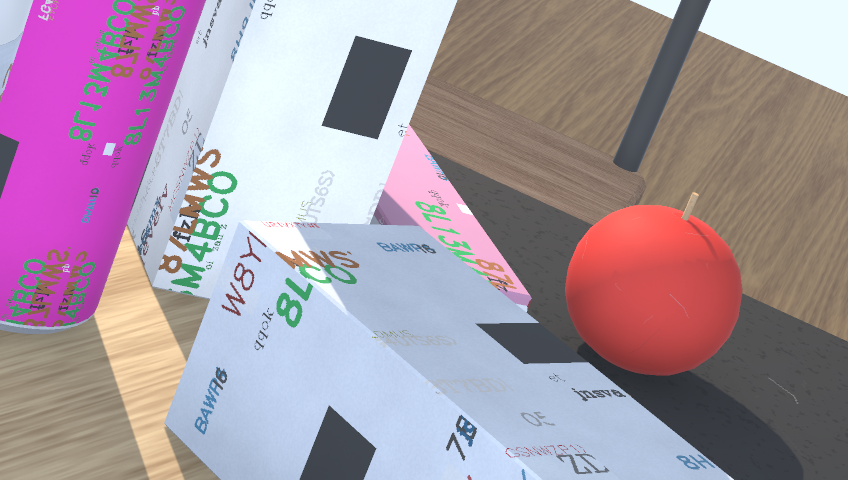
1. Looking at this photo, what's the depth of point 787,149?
Approx. 4715 millimeters.
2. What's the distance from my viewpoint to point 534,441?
Approx. 658 millimeters.
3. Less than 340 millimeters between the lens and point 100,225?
No.
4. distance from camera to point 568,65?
Approx. 4691 millimeters.
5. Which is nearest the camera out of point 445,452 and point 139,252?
Point 445,452.
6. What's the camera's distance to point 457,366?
Approx. 684 millimeters.
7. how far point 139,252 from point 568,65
Approx. 3868 millimeters.
